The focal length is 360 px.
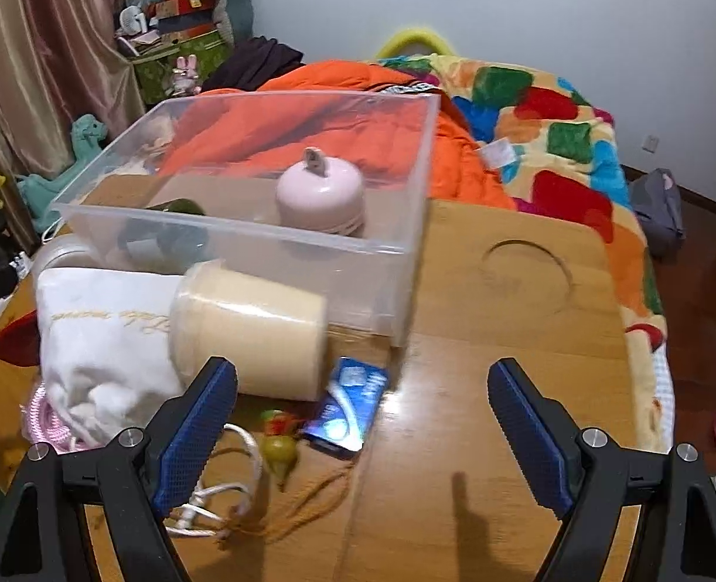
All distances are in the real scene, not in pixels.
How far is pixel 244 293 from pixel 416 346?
101mm

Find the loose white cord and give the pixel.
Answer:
[256,458]

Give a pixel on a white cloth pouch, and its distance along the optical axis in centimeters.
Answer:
(102, 337), 12.7 centimeters

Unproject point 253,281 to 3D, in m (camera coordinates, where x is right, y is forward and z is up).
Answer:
(-0.047, 0.159, 0.004)

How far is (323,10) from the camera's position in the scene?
1.36 m

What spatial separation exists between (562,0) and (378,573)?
1856 millimetres

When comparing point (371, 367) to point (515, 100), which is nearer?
point (371, 367)

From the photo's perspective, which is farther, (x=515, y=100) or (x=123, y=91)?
(x=123, y=91)

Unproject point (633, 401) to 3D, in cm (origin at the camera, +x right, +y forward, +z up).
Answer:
(17.0, 16.9, -7.1)

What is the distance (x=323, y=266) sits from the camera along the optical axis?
158 mm

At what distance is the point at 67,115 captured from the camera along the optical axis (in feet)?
4.04

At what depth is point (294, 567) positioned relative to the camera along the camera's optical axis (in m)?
0.13

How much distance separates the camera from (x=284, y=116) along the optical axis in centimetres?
26.1

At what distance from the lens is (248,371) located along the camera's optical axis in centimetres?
14.8

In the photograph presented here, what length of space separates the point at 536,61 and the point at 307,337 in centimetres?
177.9

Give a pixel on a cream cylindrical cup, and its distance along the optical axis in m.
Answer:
(255,327), 0.146 m

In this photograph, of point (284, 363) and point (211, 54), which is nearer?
point (284, 363)

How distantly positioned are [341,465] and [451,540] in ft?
0.22

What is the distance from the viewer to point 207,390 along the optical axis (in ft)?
0.29

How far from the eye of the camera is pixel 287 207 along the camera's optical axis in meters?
0.22
